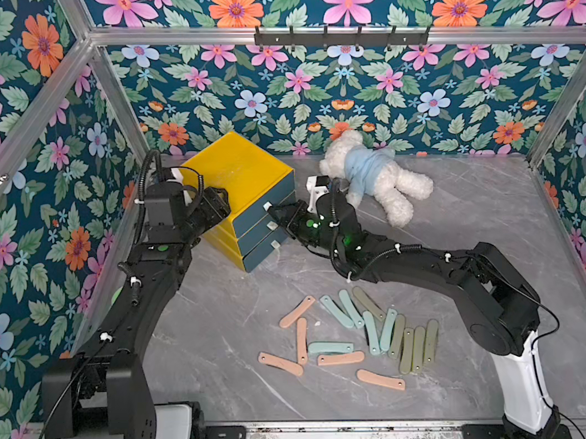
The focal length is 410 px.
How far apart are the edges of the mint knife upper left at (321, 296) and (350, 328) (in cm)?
9.5
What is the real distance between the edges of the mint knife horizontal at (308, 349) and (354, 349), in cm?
9.8
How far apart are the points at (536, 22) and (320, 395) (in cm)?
95.0
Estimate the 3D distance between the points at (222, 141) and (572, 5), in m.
0.848
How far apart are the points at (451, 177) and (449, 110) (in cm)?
19.2
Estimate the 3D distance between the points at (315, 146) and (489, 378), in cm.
74.8
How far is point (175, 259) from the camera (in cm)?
60.5
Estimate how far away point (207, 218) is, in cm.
77.5
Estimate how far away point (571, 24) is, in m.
0.942
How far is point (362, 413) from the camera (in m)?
0.795
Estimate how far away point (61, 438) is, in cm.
41.5
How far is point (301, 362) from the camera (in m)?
0.849
